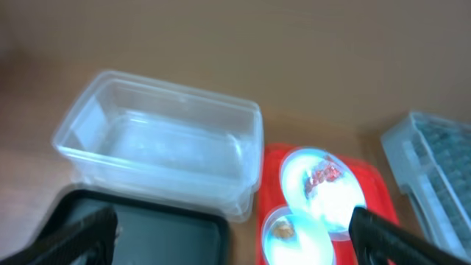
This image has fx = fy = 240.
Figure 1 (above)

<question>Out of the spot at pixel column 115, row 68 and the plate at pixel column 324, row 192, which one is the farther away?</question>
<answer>spot at pixel column 115, row 68</answer>
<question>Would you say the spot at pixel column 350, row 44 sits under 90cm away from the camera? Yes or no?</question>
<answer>Yes.</answer>
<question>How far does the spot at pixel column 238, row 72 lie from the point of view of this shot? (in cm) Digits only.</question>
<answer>56.0</answer>
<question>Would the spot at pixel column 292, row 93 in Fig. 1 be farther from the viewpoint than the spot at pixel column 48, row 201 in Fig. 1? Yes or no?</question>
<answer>Yes.</answer>
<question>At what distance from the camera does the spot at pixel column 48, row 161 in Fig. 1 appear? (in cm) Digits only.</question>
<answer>43.7</answer>
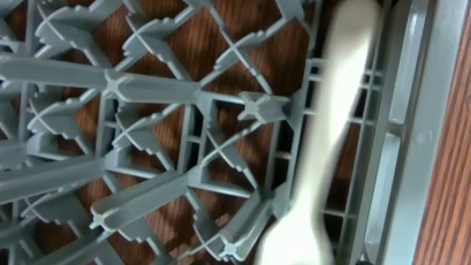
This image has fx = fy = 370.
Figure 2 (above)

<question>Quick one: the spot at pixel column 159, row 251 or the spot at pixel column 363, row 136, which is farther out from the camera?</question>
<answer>spot at pixel column 159, row 251</answer>
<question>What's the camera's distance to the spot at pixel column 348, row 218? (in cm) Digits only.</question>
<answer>20.0</answer>
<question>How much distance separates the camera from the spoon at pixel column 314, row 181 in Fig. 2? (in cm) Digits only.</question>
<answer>19.8</answer>
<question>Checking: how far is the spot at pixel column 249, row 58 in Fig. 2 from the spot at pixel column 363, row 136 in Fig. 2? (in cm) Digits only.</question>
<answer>7.7</answer>
